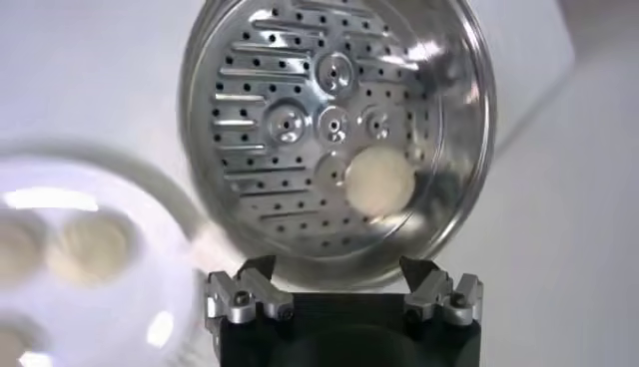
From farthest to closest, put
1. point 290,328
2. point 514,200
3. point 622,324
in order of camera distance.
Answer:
point 514,200 > point 622,324 > point 290,328

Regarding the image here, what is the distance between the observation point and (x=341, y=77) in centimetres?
34.9

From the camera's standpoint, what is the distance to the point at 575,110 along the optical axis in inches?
20.41

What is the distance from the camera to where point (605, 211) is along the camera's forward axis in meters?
0.380

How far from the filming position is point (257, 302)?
0.149 meters

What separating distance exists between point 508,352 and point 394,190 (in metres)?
0.217

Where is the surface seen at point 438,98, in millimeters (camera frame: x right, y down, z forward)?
(136, -105, 389)

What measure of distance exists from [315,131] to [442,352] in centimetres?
25.0

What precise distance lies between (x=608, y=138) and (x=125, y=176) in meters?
0.586

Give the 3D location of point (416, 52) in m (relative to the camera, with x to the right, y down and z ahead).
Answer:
(0.107, -0.155, 0.378)

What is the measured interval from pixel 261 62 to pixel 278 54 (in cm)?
1.9

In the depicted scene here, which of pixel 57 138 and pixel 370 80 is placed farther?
pixel 370 80

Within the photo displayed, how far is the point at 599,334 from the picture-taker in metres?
0.336

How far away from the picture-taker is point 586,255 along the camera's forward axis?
36.5 cm

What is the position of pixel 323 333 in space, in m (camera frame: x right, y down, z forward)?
(0.000, 0.061, 0.137)

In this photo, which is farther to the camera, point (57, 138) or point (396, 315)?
point (57, 138)

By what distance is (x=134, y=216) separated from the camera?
0.989 ft

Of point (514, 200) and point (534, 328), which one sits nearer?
point (534, 328)

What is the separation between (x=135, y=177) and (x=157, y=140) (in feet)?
0.132

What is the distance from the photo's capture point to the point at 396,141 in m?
0.372

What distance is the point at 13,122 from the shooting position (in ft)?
0.932

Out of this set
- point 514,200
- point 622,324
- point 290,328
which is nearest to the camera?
point 290,328

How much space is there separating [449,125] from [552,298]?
223 mm
